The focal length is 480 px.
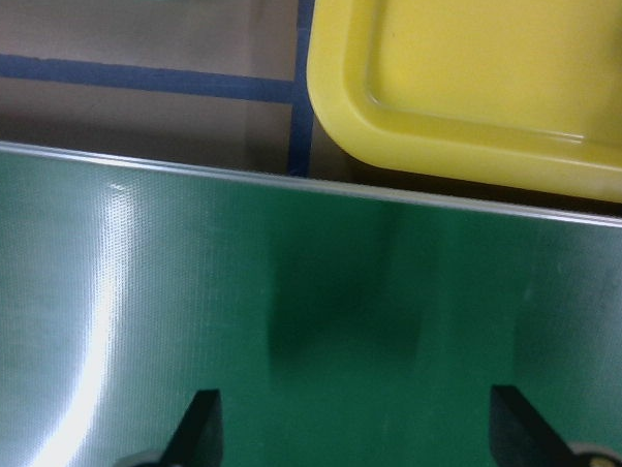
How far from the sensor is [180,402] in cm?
16.9

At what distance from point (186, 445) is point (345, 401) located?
0.215 ft

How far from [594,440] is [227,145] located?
0.185 m

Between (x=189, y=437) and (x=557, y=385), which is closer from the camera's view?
(x=189, y=437)

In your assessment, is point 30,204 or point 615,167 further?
point 615,167

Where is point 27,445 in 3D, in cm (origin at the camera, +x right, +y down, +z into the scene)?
(-10.3, 7.7, 17.5)

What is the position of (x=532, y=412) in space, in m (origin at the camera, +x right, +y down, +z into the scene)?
(0.059, 0.048, 0.127)

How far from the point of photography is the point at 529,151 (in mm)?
190

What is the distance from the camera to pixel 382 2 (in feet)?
0.658

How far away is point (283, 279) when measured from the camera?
6.24 inches

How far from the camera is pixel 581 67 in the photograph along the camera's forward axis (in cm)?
20.5

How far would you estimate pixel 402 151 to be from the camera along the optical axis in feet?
0.614

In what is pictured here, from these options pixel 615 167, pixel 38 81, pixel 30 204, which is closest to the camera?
pixel 30 204

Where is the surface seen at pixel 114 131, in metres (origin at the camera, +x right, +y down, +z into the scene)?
(-0.090, -0.046, 0.220)

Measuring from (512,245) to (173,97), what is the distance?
0.155 m

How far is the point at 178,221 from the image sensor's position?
0.156 meters

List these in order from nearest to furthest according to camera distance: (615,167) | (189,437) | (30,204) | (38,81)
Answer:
(189,437) < (30,204) < (615,167) < (38,81)

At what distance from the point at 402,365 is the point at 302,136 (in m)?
0.109

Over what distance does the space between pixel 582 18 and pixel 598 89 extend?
0.031 m

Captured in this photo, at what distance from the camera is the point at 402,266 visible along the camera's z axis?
156 millimetres

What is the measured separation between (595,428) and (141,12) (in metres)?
0.241

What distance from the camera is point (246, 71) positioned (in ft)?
0.695
